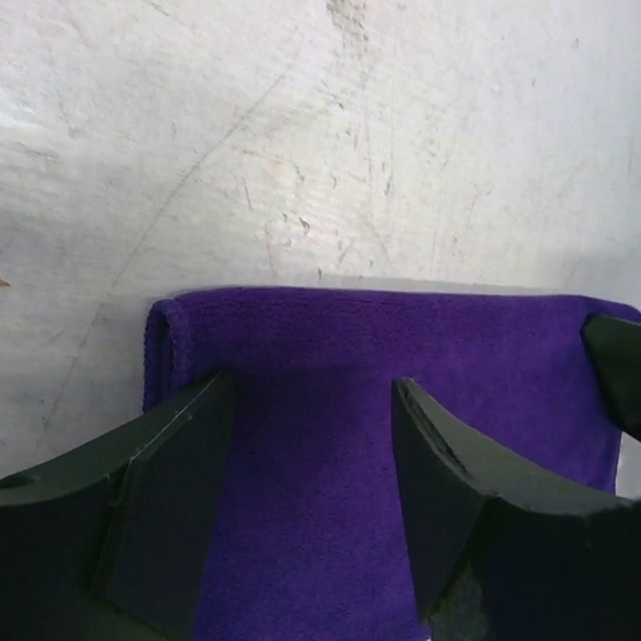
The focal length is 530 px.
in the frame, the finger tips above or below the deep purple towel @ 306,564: above
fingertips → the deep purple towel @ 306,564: 0.074 metres
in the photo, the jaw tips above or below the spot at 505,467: above
